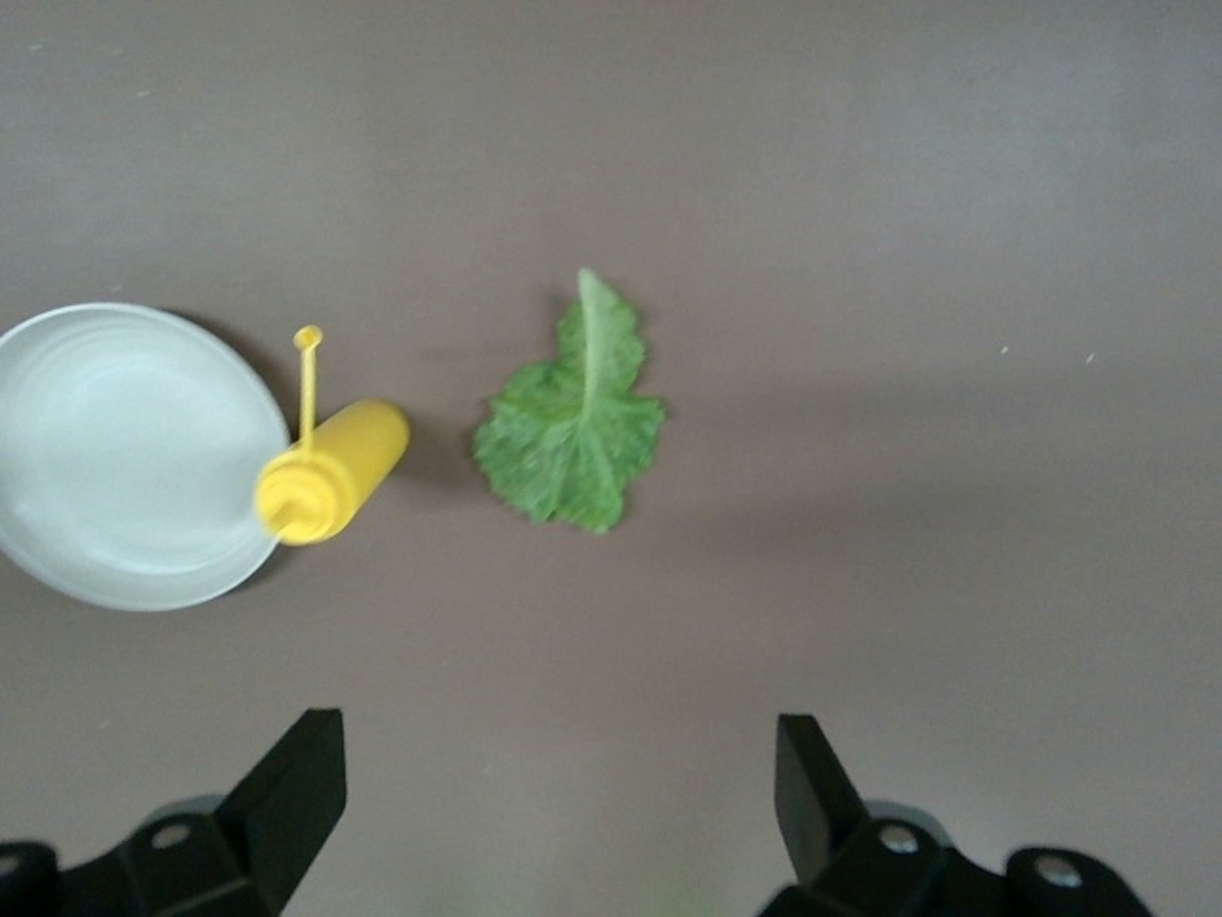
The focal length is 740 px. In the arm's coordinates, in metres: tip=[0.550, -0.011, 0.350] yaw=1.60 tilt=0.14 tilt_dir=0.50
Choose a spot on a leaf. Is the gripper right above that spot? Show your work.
Leaf: at (566, 438)
Spot straight below the gripper: (561, 437)
Gap right in the image ~ 0.003 m
Gap up in the image ~ -0.001 m
Image right, in the arm's axes = (cos(yaw), sin(yaw)) = (cos(1.60), sin(1.60)) = (-0.029, 1.000)
Image up, in the arm's axes = (-sin(yaw), cos(yaw)) = (-1.000, -0.029)
Move = gap right * image right + gap up * image up = 0.003 * (-0.029, 1.000) + (-0.001) * (-1.000, -0.029) = (0.001, 0.003) m
Goal = tip + move = (0.550, -0.011) + (0.001, 0.003) = (0.551, -0.008) m
Length of the move = sqrt(0.001**2 + 0.003**2) = 0.003 m
Lined up (within 0.02 m)? 0.003 < 0.02, so yes
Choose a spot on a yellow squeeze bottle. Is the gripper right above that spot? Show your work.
Yellow squeeze bottle: at (312, 488)
Spot straight below the gripper: (561, 437)
Gap right in the image ~ -0.116 m
Gap up in the image ~ 0.005 m (as if seen from straight overhead; perspective puts the point's pixel below the landing spot)
Image right, in the arm's axes = (cos(yaw), sin(yaw)) = (cos(1.60), sin(1.60)) = (-0.029, 1.000)
Image up, in the arm's axes = (-sin(yaw), cos(yaw)) = (-1.000, -0.029)
Move = gap right * image right + gap up * image up = -0.116 * (-0.029, 1.000) + 0.005 * (-1.000, -0.029) = (-0.002, -0.116) m
Goal = tip + move = (0.550, -0.011) + (-0.002, -0.116) = (0.548, -0.127) m
Length of the move = sqrt((-0.002)**2 + (-0.116)**2) = 0.116 m
Lined up (within 0.02 m)? 0.116 >= 0.02, so no
